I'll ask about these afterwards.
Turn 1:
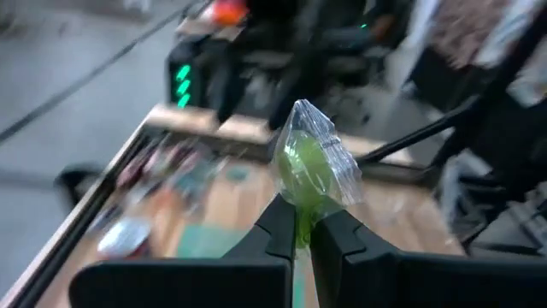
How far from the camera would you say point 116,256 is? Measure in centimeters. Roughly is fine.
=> Estimated at 32 cm.
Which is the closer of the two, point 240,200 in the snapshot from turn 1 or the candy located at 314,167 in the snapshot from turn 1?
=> Should be the candy located at 314,167 in the snapshot from turn 1.
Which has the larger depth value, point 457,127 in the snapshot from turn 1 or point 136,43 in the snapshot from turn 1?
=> My answer is point 136,43 in the snapshot from turn 1.
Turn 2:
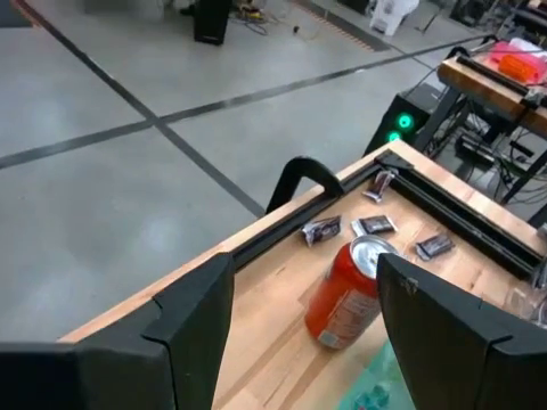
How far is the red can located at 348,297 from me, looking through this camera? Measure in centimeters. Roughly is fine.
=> I'd say 34 cm.
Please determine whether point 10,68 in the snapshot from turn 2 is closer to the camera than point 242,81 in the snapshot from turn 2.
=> Yep.
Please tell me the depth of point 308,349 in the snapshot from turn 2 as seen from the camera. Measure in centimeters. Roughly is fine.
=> Roughly 39 cm.
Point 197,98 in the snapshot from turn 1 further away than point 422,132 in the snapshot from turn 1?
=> Yep.
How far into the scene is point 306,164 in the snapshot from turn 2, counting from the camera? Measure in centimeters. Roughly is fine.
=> Around 57 cm.
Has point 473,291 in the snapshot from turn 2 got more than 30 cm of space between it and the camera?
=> Yep.
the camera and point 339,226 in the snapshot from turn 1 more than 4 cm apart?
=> Yep.
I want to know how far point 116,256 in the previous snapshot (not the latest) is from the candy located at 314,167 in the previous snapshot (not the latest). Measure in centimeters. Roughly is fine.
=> Looks like 33 cm.
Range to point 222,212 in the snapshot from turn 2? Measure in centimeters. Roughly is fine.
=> It's 172 cm away.
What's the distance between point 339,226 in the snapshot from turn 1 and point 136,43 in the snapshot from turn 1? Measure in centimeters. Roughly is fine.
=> 413 cm or so.
